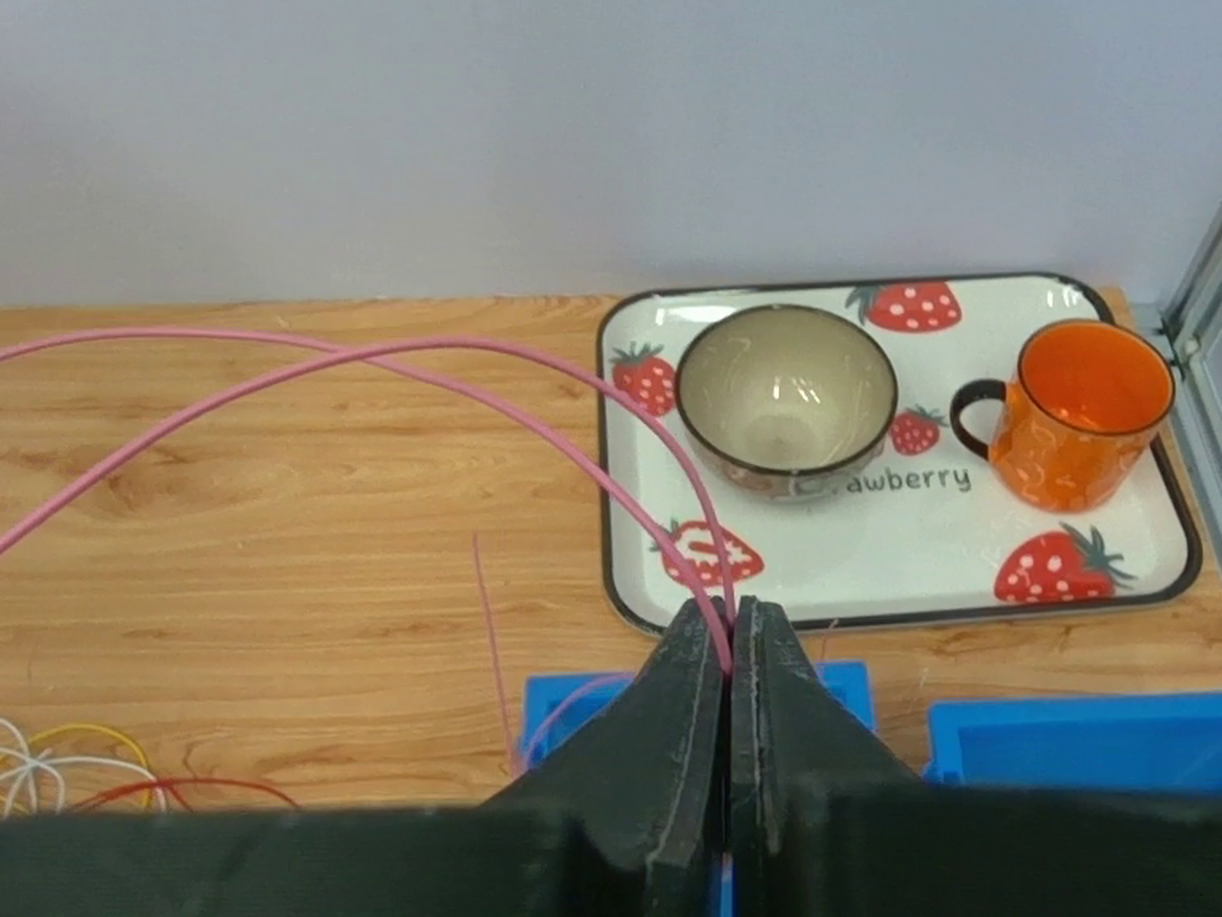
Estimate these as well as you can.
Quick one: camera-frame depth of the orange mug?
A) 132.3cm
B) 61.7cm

B

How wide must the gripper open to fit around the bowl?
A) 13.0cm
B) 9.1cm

A

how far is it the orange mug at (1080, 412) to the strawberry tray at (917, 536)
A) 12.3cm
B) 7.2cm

A

